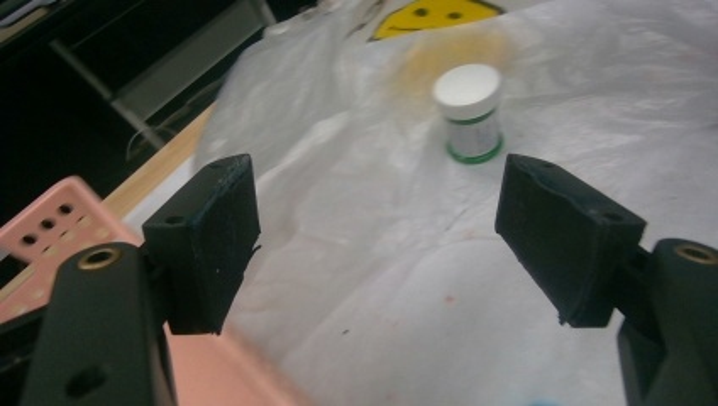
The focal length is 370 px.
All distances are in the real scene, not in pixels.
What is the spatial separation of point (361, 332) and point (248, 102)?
300 millimetres

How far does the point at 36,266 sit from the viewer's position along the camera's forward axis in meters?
0.267

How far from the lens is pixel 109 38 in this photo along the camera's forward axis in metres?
1.316

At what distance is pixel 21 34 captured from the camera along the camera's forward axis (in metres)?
0.764

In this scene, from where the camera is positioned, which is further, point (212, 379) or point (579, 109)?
point (579, 109)

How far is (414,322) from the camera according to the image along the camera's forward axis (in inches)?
8.06

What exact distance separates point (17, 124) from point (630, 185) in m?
1.780

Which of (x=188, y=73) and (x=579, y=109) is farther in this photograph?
(x=188, y=73)

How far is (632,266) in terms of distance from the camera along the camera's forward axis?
73mm

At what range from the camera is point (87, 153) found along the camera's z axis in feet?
4.820

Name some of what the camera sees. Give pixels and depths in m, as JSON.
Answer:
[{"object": "bottle", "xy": [469, 110], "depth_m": 0.222}]

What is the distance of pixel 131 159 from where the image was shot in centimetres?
155.8

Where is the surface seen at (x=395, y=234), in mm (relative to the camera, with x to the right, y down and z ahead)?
(25, 21, 244)

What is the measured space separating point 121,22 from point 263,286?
1.523 meters

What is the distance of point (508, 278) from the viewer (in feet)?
0.663

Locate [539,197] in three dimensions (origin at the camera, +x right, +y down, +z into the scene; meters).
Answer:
(0.045, -0.002, 0.091)

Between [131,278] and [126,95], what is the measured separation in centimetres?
165.5

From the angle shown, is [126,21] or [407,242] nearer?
[407,242]
